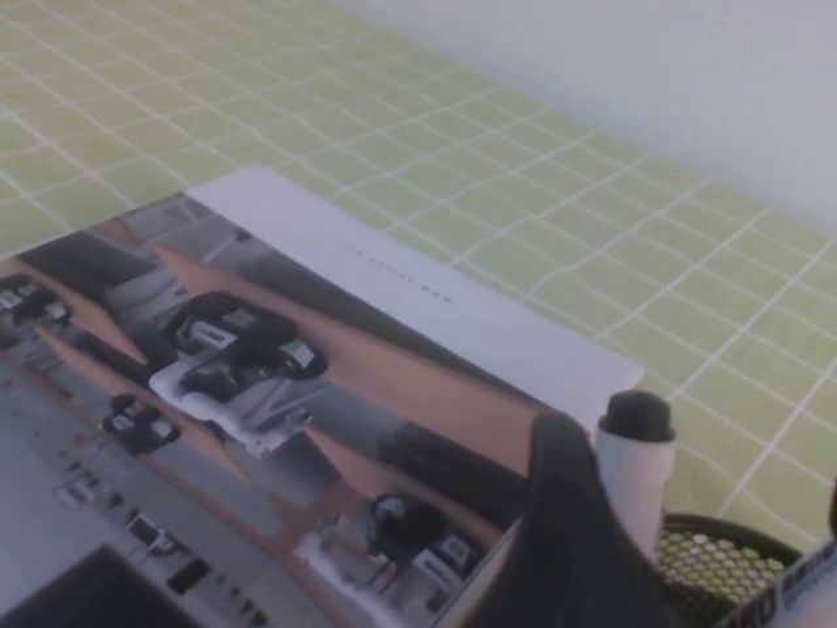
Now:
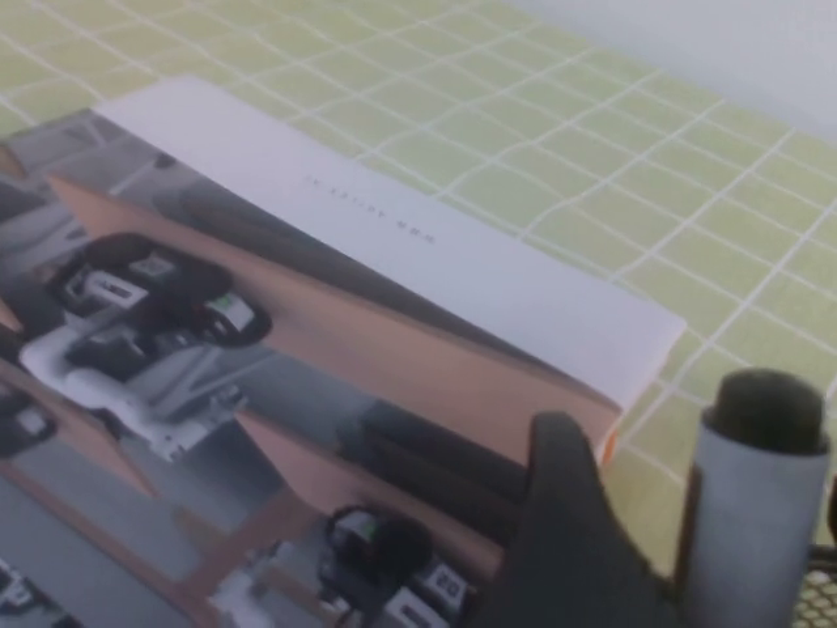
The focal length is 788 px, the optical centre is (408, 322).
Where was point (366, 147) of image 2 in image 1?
[395, 218]
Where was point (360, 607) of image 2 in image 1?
[395, 560]
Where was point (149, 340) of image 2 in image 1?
[239, 373]
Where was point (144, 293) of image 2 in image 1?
[233, 338]
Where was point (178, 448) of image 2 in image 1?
[265, 449]
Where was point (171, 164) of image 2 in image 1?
[248, 238]
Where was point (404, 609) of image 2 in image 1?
[426, 562]
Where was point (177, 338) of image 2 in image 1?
[259, 372]
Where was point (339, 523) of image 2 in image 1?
[380, 505]
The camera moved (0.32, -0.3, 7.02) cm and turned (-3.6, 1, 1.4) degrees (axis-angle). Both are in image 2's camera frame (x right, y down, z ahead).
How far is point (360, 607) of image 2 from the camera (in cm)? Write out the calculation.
Match in image 1: (395, 560)
Lens distortion: small
Without the rotation = (395, 560) rotated by (3.6, -1, -1.4) degrees = (387, 507)
Disparity in y = 507 - 607 = -100 px
Pixels from centre = 507 - 322 = 185 px
Depth = (focal length × move down - pixels from centre × move ahead) / disparity = (788 × (-0.3) - 185 × 7.02) / (-100) = (-236.4 - 1298.7) / (-100) = -1535.1 / (-100) = 15.4 cm
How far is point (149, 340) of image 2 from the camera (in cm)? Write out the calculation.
Match in image 1: (239, 373)
Lens distortion: small
Without the rotation = (239, 373) rotated by (3.6, -1, -1.4) degrees = (226, 328)
Disparity in x = 226 - 149 = 77 px
Pixels from centre = 226 - 408 = -182 px
Depth = (focal length × move right - pixels from centre × move ahead) / disparity = (788 × 0.32 - (-182) × 7.02) / 77 = (252.16 - (-1277.64)) / 77 = 1529.8 / 77 = 19.9 cm
